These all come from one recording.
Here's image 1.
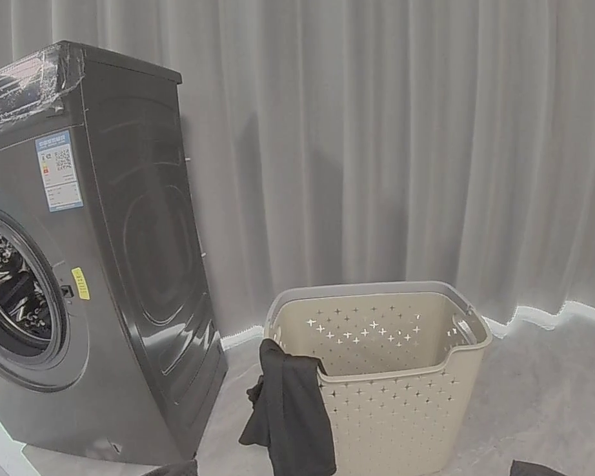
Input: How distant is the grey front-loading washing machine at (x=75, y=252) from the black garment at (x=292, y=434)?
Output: The Euclidean distance from the black garment at (x=292, y=434) to the grey front-loading washing machine at (x=75, y=252) measures 17.2 inches.
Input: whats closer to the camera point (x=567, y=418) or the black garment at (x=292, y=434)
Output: From the camera's viewpoint, the closer of point (x=567, y=418) and the black garment at (x=292, y=434) is the black garment at (x=292, y=434).
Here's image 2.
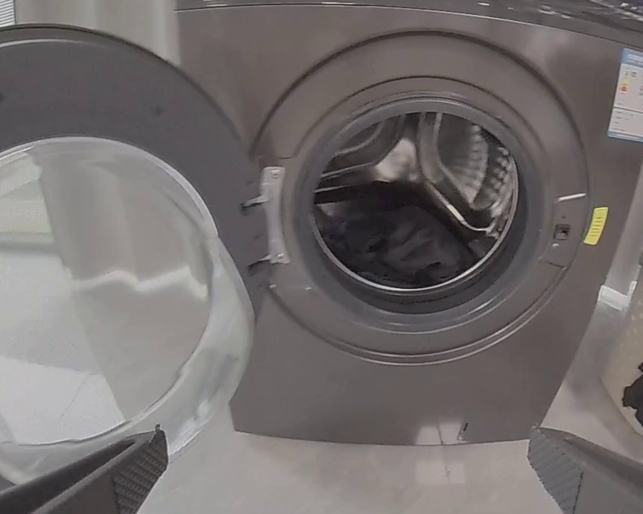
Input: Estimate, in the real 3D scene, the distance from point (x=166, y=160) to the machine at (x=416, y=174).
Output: The 3D distance between point (x=166, y=160) and the machine at (x=416, y=174) comes to 20.4 inches.
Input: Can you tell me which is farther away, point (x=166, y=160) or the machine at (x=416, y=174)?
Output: Of point (x=166, y=160) and the machine at (x=416, y=174), the one farther from the camera is the machine at (x=416, y=174).
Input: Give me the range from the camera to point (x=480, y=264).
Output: The camera sees point (x=480, y=264) at a depth of 22.6 inches.
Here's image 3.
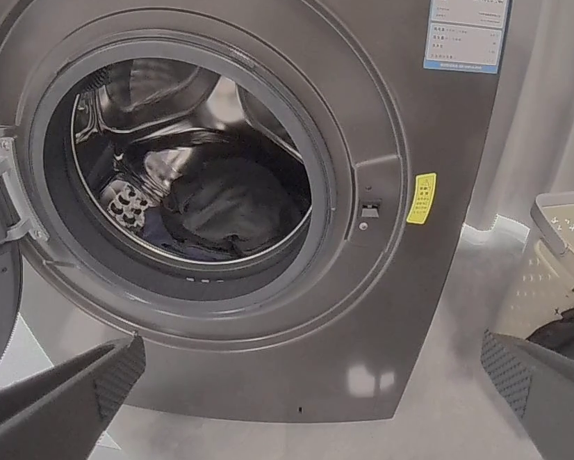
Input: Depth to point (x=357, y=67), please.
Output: The z-distance from the camera to point (x=357, y=67) is 10.0 inches.
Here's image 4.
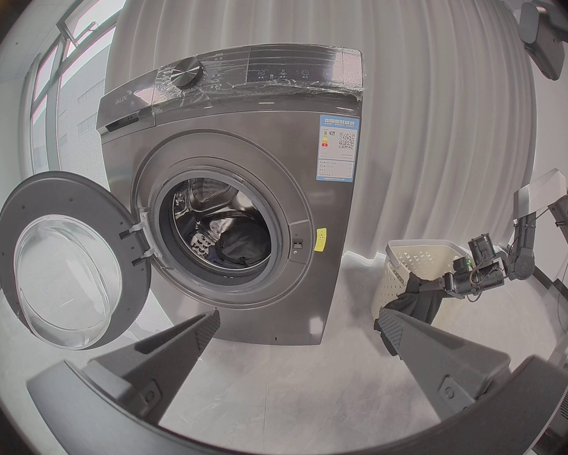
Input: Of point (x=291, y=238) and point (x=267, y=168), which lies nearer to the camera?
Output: Measured from the camera, the closer of point (x=291, y=238) and point (x=267, y=168) is point (x=267, y=168).
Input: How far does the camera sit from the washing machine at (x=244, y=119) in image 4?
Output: The camera depth at the washing machine at (x=244, y=119) in image 4 is 9.7 inches.
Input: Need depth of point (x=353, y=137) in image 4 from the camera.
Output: In camera coordinates, point (x=353, y=137) in image 4 has a depth of 9.8 inches.
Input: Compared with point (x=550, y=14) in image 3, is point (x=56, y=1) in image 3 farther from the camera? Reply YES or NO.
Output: NO
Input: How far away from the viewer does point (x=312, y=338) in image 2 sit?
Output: Point (x=312, y=338) in image 2 appears at a camera distance of 22.3 inches.
